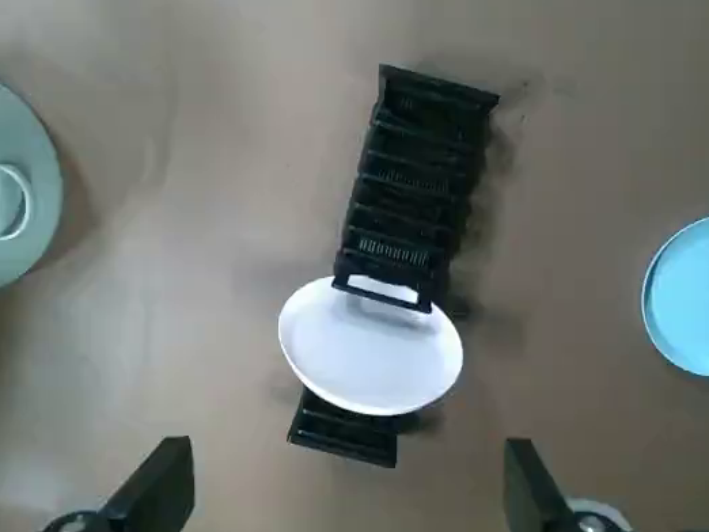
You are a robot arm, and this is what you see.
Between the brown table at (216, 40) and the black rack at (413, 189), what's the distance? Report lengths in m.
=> 0.274 m
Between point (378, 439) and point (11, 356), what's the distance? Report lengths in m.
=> 0.456 m
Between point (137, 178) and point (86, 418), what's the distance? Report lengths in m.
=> 0.303 m
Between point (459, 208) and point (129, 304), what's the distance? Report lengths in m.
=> 0.401 m
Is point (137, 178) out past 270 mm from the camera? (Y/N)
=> Y
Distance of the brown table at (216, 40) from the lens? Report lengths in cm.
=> 58.1 cm
